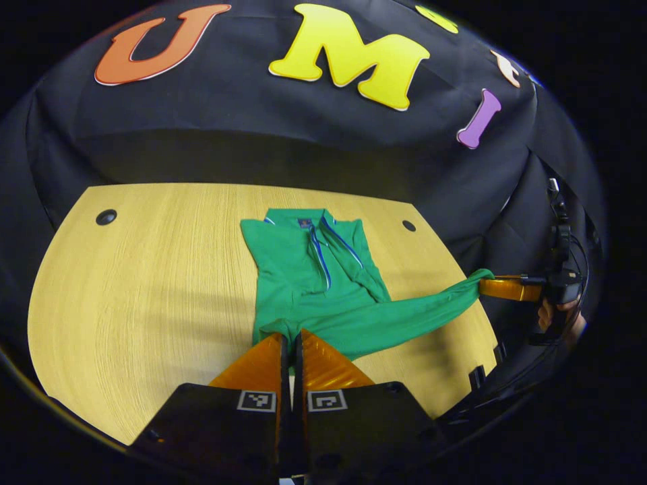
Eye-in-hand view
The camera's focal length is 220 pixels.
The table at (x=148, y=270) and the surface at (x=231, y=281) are 15.1 cm apart.
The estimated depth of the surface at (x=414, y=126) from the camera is 43.6 cm.
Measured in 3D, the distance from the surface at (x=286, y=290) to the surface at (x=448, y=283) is 44.7 cm.
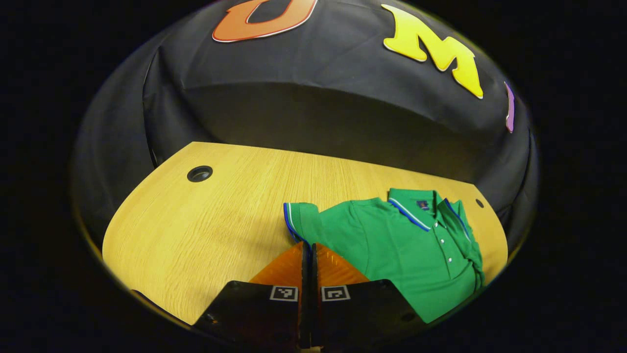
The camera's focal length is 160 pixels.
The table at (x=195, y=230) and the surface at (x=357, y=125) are 36.9 cm apart.
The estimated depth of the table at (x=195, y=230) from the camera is 16.2 cm.
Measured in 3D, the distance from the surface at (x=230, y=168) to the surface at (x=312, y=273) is 26.9 cm.
